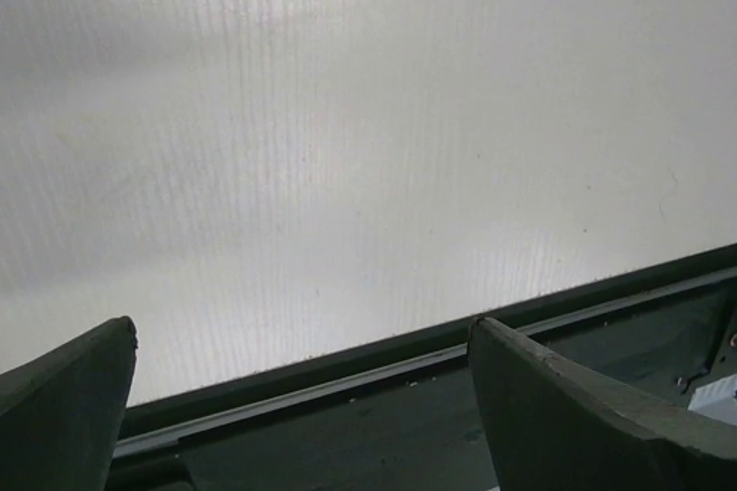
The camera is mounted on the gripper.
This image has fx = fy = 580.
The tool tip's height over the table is 11 cm.
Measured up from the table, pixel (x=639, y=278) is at 0 cm.
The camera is 23 cm above the table.
